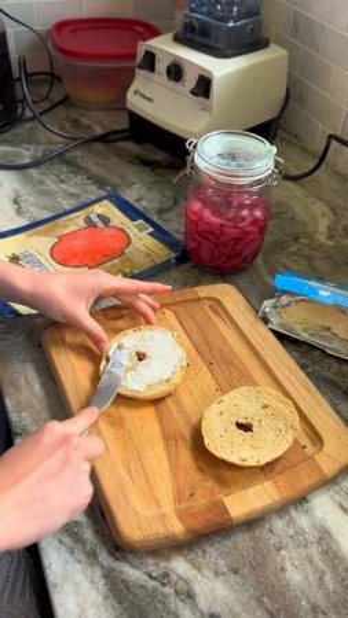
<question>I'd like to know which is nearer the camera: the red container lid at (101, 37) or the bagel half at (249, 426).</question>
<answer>bagel half</answer>
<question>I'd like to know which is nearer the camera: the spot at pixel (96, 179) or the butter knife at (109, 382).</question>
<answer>butter knife at (109, 382)</answer>
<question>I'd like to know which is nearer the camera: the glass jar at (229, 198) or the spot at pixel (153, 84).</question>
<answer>glass jar at (229, 198)</answer>
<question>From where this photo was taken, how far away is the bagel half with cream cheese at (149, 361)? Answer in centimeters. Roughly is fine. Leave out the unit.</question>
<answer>104</answer>
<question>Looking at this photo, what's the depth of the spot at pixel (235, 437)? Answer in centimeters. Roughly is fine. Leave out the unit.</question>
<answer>97</answer>
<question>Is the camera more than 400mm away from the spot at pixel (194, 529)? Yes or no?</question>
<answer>Yes.</answer>
